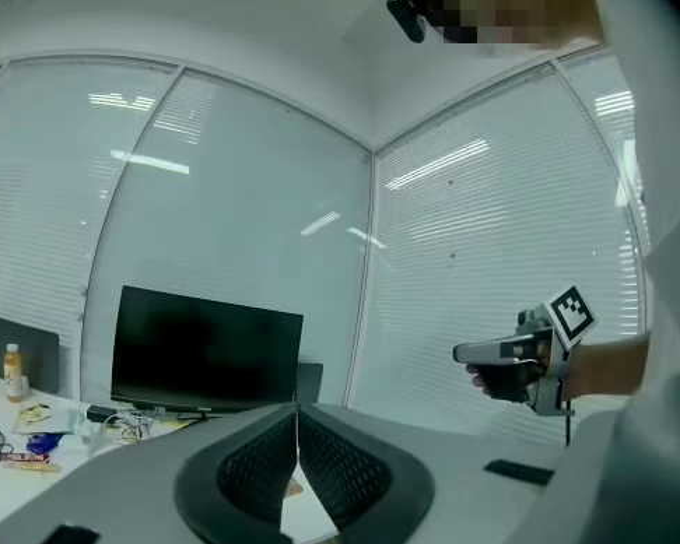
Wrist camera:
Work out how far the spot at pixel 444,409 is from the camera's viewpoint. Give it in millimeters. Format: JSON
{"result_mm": 690}
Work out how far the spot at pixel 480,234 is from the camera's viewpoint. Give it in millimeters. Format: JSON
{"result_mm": 790}
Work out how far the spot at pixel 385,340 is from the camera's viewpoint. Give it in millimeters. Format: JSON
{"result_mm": 1004}
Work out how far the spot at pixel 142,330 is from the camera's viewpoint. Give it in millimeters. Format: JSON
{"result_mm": 422}
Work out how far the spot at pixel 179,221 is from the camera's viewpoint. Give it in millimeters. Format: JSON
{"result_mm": 658}
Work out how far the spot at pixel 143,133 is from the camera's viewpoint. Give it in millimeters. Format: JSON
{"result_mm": 580}
